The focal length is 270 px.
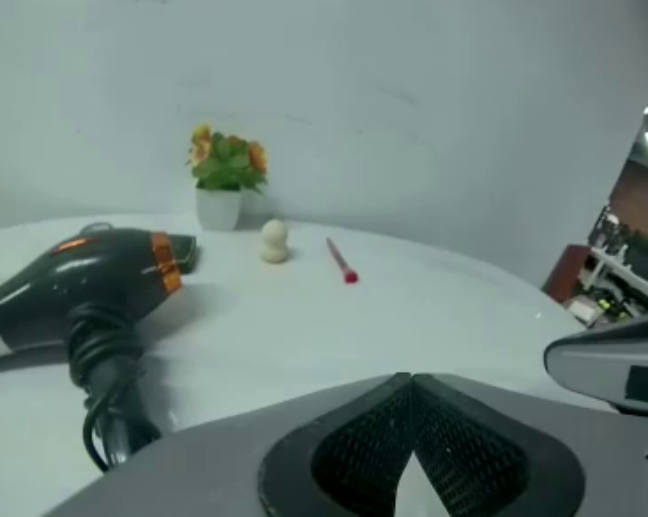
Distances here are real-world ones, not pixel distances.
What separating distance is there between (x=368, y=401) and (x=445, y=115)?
0.543 m

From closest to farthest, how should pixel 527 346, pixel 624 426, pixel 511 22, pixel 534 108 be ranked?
1. pixel 624 426
2. pixel 527 346
3. pixel 511 22
4. pixel 534 108

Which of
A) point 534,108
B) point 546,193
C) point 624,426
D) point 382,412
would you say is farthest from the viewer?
point 546,193

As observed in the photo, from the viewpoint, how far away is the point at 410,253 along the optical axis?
470 millimetres

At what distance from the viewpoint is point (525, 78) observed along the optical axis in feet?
1.411

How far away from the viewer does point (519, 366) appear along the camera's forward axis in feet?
0.847

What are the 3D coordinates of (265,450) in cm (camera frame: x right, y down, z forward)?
(-1.7, 4.9, 6.3)

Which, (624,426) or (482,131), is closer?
(624,426)

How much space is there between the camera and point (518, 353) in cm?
27.5

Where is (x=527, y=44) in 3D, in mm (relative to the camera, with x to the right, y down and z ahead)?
(424, -497, 382)

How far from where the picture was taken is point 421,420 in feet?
0.304

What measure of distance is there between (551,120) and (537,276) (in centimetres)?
72.7

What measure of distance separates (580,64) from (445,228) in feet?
2.195

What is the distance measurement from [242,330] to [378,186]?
366 mm

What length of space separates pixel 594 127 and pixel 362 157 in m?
0.933

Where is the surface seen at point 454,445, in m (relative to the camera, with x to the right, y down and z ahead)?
(0.039, 0.063, 0.071)

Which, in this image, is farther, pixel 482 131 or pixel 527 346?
pixel 482 131

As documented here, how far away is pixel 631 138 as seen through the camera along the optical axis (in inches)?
27.21

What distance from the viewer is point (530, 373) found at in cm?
24.8

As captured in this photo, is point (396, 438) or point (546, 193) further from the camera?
point (546, 193)

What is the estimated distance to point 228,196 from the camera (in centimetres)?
38.2

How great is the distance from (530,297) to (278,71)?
0.576 metres

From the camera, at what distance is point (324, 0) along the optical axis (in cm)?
30.5
